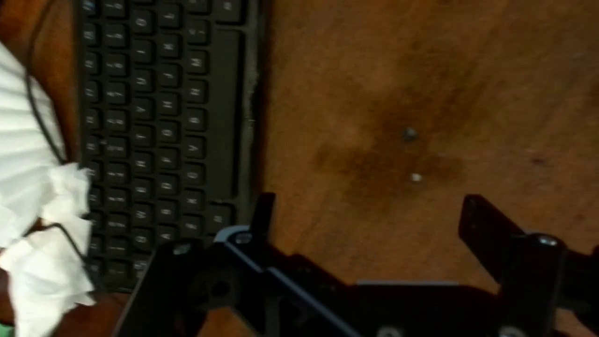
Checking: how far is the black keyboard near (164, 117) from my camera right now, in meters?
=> The black keyboard near (164, 117) sits about 0.231 meters away.
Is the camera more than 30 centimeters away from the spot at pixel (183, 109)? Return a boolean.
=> false
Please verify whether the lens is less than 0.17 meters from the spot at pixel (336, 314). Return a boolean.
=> true
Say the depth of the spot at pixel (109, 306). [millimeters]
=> The depth is 295 millimeters.
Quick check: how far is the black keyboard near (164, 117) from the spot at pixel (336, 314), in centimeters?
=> It's about 19.8 centimeters.
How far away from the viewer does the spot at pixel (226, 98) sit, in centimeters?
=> Its depth is about 21.9 centimeters.
